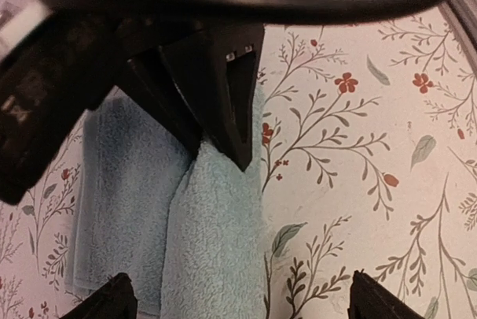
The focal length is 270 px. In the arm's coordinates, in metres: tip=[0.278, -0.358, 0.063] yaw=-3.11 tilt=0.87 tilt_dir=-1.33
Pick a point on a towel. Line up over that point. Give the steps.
Towel: at (213, 287)
Going straight down, the gripper lands at: (253, 285)
Offset right in the picture ≈ -0.014 m
Offset up in the picture ≈ 0.000 m
Picture right, in the arm's axes = (cos(yaw), sin(yaw)) = (cos(-3.11), sin(-3.11)) = (-1.000, -0.032)
Picture up, in the arm's axes = (-sin(yaw), cos(yaw)) = (0.032, -1.000)
Move = offset right · picture right + offset up · picture up = -0.014 · (-1.000, -0.032) + 0.000 · (0.032, -1.000) = (0.014, 0.000) m
Goal = tip + move = (0.278, -0.358) + (0.014, 0.000) = (0.292, -0.358) m
Length of the move = √(0.014² + 0.000²) = 0.014 m
Lined up already (within 0.02 m)? 0.014 < 0.02, so yes
